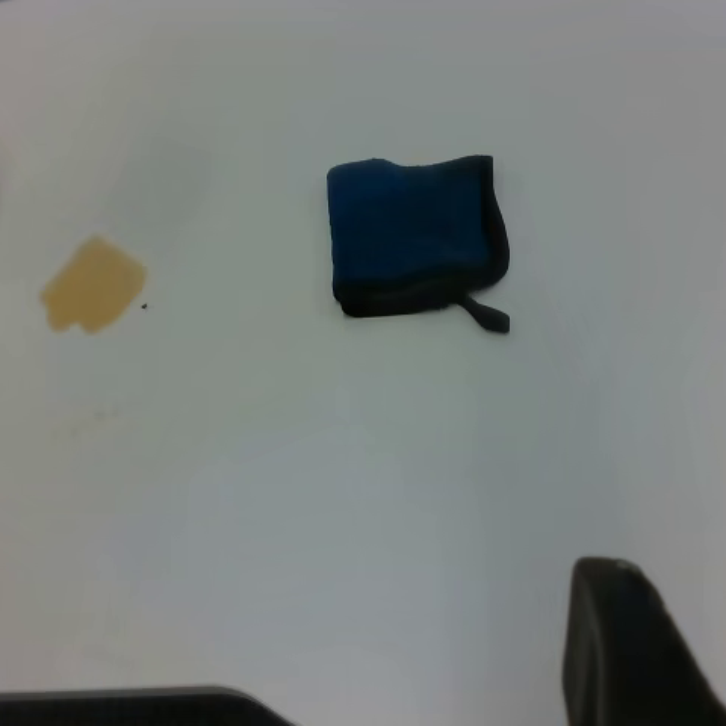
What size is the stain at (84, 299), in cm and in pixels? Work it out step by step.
True size: about 6.9 cm
Endpoints: (58, 330), (124, 253)
Size in the image = sqrt((124 - 58)^2 + (330 - 253)^2) = 101 px
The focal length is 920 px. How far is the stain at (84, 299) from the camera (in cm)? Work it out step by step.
Distance = focal length * true size / size in the image = 920 * 6.9 / 101 = 62.9 cm
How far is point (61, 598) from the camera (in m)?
0.494
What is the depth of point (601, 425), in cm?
50.9
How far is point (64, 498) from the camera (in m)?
0.525
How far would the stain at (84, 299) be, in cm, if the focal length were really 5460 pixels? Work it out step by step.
Distance = focal length * true size / size in the image = 5460 * 6.9 / 101 = 373.0 cm
